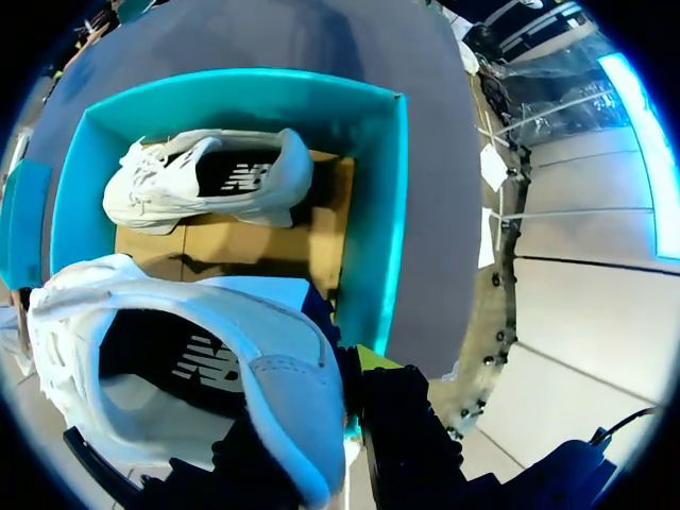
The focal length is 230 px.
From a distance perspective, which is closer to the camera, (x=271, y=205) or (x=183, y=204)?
(x=183, y=204)

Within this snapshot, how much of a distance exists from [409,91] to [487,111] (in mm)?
1693

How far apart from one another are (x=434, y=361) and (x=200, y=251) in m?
0.39

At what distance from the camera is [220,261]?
254mm

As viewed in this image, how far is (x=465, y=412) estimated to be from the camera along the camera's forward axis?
4.353 feet

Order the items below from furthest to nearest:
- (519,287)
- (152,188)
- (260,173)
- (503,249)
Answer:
1. (503,249)
2. (519,287)
3. (260,173)
4. (152,188)

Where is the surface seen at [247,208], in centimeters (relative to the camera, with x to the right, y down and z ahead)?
(-8.2, -4.6, 18.6)

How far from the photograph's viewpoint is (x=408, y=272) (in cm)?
30.7

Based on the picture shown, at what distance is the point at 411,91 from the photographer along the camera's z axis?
0.967 ft

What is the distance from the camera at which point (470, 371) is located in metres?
1.30

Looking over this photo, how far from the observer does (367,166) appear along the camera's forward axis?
0.728ft

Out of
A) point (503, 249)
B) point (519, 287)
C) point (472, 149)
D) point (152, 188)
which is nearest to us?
point (152, 188)

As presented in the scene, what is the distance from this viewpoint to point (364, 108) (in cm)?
16.7

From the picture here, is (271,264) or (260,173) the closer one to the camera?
(260,173)

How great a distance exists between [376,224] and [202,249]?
0.705ft

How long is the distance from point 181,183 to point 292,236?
0.491 feet

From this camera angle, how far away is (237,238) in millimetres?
256

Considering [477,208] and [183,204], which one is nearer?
[183,204]

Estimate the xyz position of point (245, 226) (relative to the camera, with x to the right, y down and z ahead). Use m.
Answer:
(-0.113, -0.041, 0.258)

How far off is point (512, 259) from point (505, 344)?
69.8cm

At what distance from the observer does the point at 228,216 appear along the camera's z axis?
253 mm

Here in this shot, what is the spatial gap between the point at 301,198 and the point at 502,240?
1.61 meters

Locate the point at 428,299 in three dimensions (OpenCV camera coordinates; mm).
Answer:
(136, 59, 316)
